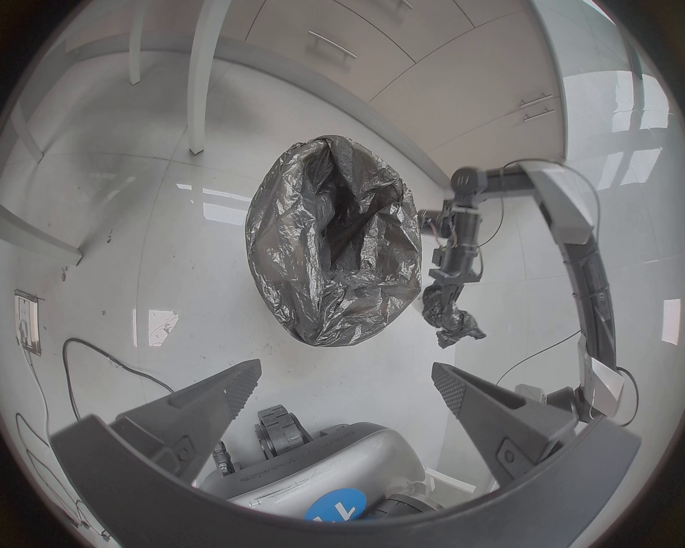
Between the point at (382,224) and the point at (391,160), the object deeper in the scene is the point at (391,160).
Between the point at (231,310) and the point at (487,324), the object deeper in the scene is the point at (487,324).
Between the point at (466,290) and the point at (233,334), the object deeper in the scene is the point at (466,290).
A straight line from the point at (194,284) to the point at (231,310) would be 8.9 centimeters long.
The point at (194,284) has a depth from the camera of 29.4 centimeters.
